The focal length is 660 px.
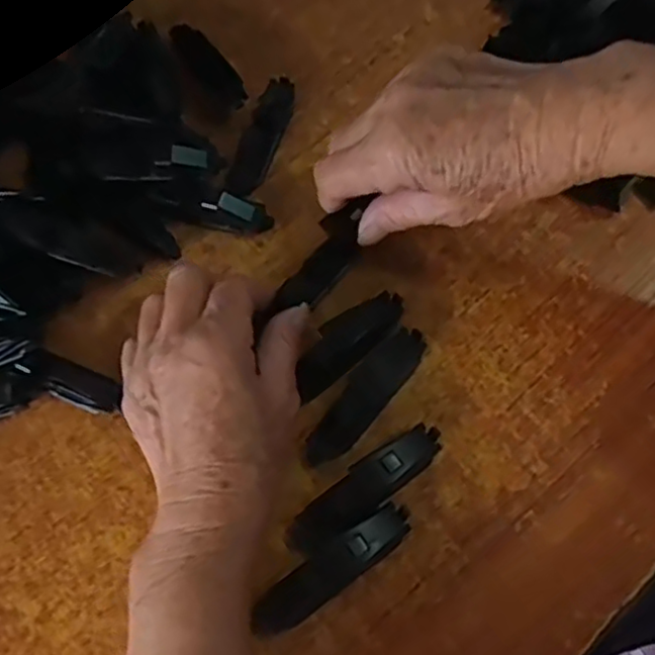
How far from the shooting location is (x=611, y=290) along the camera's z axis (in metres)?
0.35

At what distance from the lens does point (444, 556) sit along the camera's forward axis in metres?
0.31

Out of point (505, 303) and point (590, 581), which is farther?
point (505, 303)

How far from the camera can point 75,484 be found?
0.33m

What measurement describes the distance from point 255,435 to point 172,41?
26.9 cm

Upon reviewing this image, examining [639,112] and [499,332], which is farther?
[499,332]

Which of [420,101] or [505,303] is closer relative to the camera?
[420,101]

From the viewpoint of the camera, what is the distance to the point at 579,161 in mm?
269

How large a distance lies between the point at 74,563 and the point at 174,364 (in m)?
0.12

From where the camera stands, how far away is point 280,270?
0.37m

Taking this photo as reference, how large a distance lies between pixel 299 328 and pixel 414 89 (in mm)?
124

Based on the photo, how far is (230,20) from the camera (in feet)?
1.41

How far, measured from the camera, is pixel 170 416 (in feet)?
0.95

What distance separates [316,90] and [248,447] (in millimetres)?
239

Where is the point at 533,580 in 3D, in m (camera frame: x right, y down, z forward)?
(0.093, 0.115, 0.301)

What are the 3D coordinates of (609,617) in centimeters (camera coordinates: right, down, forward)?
(12.4, 12.8, 29.3)

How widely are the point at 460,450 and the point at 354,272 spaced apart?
109 millimetres

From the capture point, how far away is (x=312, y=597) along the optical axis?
1.003ft

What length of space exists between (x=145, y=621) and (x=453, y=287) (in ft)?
0.72

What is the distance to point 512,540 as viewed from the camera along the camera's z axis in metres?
0.31

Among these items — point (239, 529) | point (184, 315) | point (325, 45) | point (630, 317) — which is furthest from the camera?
point (325, 45)

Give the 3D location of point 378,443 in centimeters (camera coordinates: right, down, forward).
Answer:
(2.5, 5.7, 33.0)

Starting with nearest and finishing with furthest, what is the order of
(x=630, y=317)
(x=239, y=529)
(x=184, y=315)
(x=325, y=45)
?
(x=239, y=529)
(x=184, y=315)
(x=630, y=317)
(x=325, y=45)
